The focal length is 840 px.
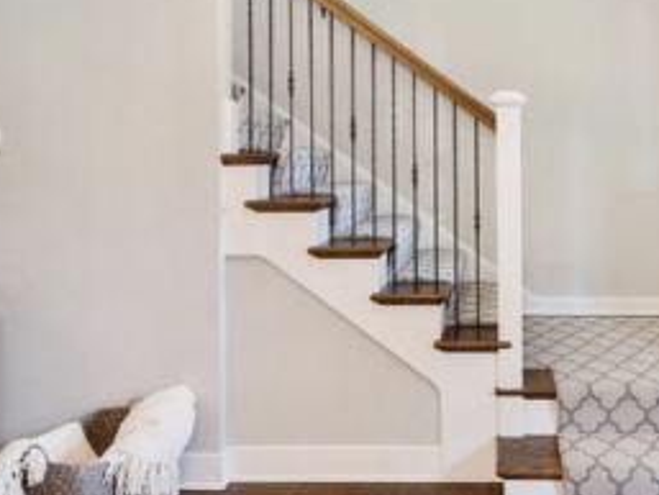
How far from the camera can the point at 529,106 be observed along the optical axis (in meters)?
4.57

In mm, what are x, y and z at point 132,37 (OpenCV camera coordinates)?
(-728, -798, 3392)

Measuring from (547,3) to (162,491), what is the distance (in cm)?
318

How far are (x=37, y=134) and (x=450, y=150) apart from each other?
213cm

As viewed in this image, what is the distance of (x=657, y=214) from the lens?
445 centimetres

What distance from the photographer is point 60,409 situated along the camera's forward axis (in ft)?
11.6

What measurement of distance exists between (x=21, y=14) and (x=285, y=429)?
1.89 meters

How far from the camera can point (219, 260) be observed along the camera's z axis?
11.0 ft

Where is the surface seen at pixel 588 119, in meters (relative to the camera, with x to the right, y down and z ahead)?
(1.44, -0.72, 4.51)

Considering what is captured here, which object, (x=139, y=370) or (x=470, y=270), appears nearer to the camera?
(x=139, y=370)

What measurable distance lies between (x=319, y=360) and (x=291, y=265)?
0.39 m

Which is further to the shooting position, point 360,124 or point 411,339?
point 360,124

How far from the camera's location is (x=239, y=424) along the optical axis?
3448 mm

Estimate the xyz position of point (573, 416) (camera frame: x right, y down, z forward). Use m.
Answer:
(0.95, 0.66, 3.16)

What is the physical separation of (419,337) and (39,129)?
166 cm

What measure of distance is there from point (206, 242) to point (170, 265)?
6.7 inches

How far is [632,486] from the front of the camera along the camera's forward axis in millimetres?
2766

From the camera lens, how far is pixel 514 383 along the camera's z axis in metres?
3.20

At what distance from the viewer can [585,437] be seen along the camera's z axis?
3.08 m

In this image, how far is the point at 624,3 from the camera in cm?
441
